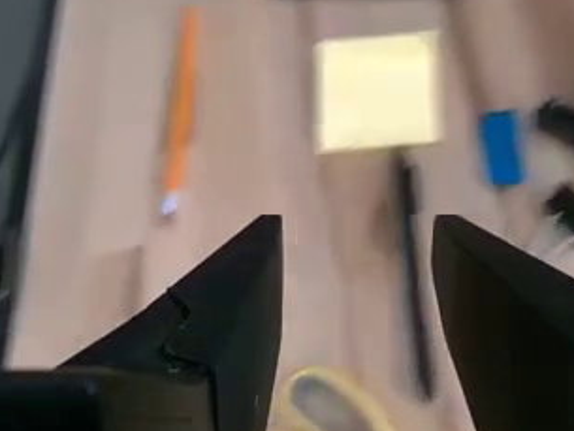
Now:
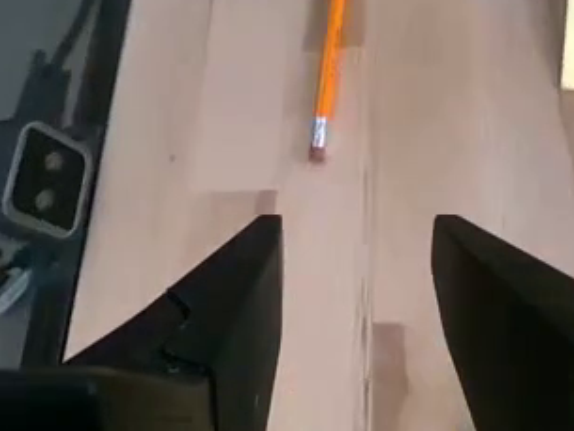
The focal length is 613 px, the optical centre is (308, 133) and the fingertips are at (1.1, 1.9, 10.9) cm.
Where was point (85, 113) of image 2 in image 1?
[4, 220]
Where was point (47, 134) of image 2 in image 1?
out of view
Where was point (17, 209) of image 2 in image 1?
out of view
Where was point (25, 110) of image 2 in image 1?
out of view
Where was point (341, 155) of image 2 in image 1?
[185, 218]
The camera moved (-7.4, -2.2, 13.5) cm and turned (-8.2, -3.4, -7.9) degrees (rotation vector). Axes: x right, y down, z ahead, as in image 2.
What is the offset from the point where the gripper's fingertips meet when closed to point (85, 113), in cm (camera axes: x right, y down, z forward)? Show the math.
Same point in image 1: (4, 220)
Lens distortion: small, but there's too little parallax to triangulate reliably
Depth by eye ≈ 31.6 cm
Right of the camera = (x - centre x) · depth / focal length = (85 - 308) · 31.6 / 613 = -11.5 cm
Down from the camera = (y - centre y) · depth / focal length = (113 - 133) · 31.6 / 613 = -1.0 cm
From the fingertips = (right, down, depth) - fingertips = (-11.5, -1.0, 31.6) - (1.1, 1.9, 10.9) = (-12.6, -2.9, 20.7) cm
Is that point where the fingertips would close? no
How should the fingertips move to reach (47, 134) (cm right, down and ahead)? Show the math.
Same point in image 1: out of view, so can't triangulate
Depth by eye ≈ 26.8 cm
Right of the camera = (x - centre x) · depth / focal length = (47 - 308) · 26.8 / 613 = -11.4 cm
Down from the camera = (y - centre y) · depth / focal length = (134 - 133) · 26.8 / 613 = 0.0 cm
From the fingertips = (right, down, depth) - fingertips = (-11.4, 0.0, 26.8) - (1.1, 1.9, 10.9) = (-12.5, -1.9, 15.9) cm
Is that point where the fingertips would close? no
